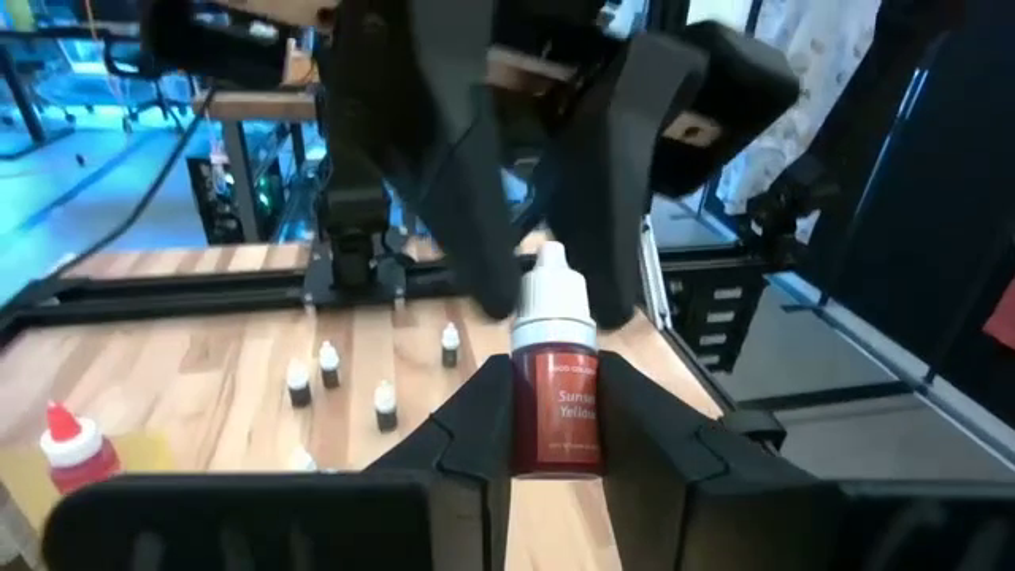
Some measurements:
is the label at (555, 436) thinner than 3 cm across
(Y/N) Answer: Y
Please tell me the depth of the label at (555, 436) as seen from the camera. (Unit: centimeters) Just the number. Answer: 9.0
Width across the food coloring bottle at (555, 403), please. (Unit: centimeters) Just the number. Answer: 1.7
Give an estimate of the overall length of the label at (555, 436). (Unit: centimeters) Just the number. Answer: 2.0
